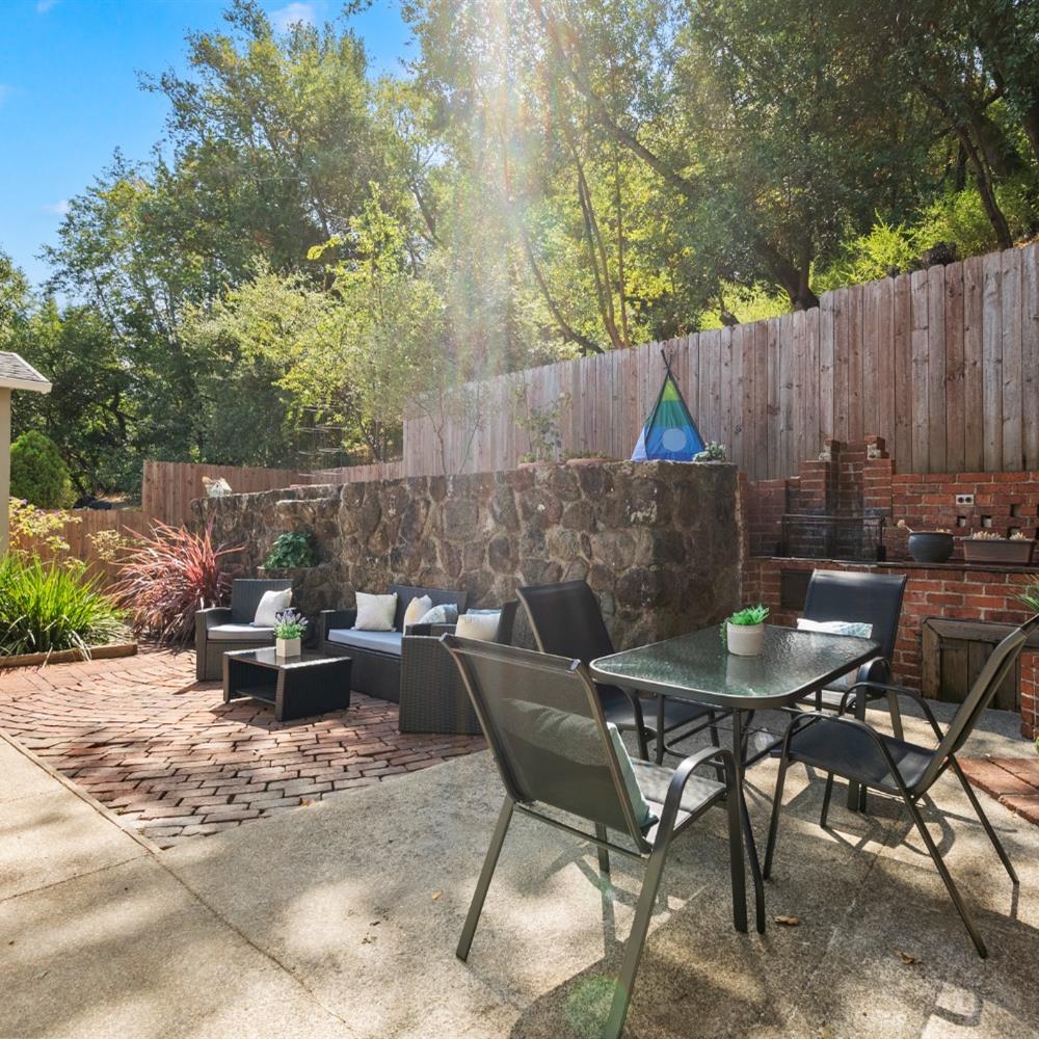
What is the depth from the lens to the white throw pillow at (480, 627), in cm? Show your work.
Opposite edges: (455, 625), (500, 625)
Physical span parallel to the image plane ≈ 28.2 cm
Apparent span = 500 - 455 = 45 px
Focal length ≈ 700 px
Distance from the camera = focal length · physical span / apparent span = 700 · 28.2 / 45 = 438.7 cm
